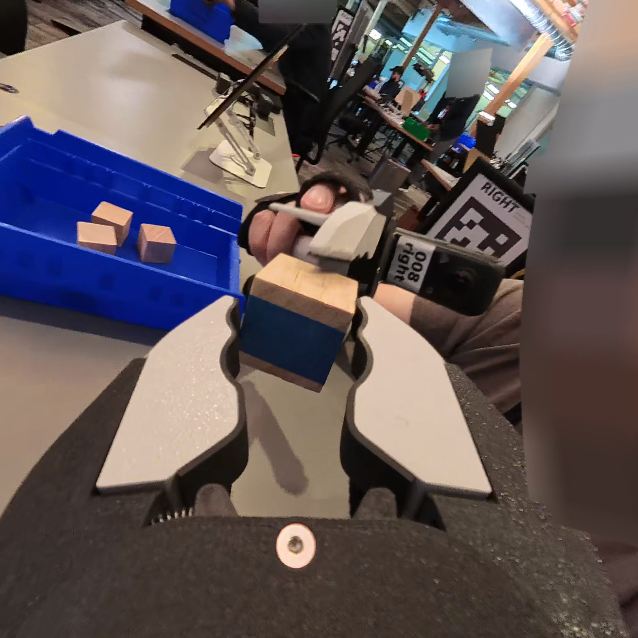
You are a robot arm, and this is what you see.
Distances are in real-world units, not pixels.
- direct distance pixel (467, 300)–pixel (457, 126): 186 inches
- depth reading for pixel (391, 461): 3 inches
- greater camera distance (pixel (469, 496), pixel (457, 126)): pixel (457, 126)
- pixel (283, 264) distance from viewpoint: 5 inches
